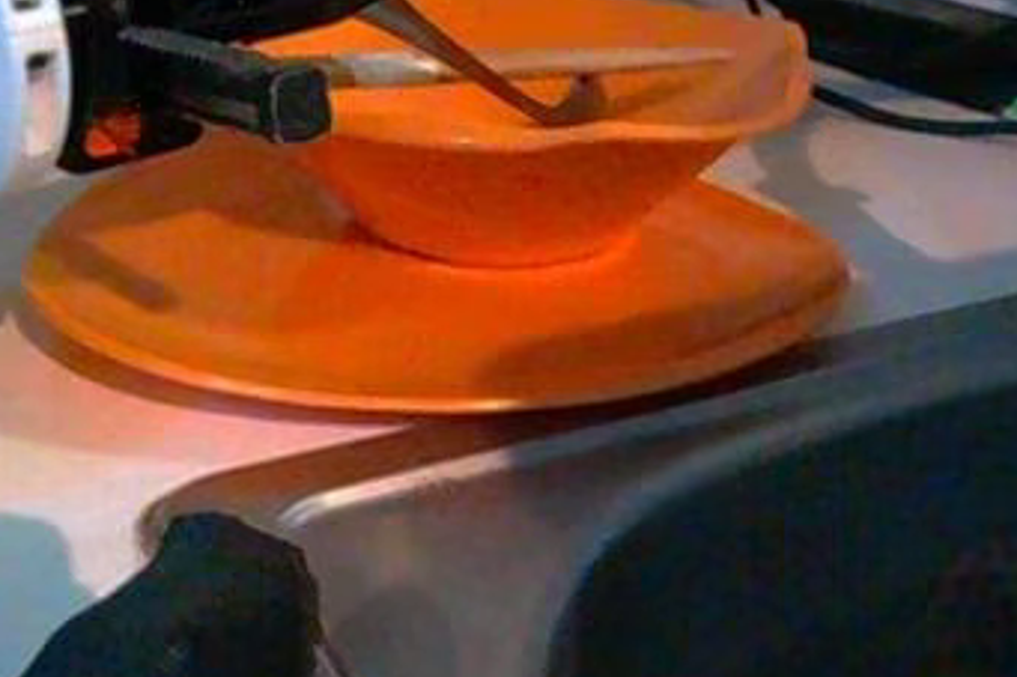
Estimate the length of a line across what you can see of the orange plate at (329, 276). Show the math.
Actual size ~ 21.3 cm
Edge pixels: (36, 247), (816, 325)
Size in the image = sqrt((816 - 36)**2 + (325 - 247)**2) = 784 px
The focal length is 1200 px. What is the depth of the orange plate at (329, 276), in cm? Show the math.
Distance = focal length * actual size / size in the image = 1200 * 21.3 / 784 = 32.6 cm
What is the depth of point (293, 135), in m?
0.208
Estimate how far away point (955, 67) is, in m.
0.543
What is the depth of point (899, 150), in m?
0.491
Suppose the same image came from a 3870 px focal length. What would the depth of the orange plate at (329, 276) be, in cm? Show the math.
Distance = focal length * actual size / size in the image = 3870 * 21.3 / 784 = 105.1 cm
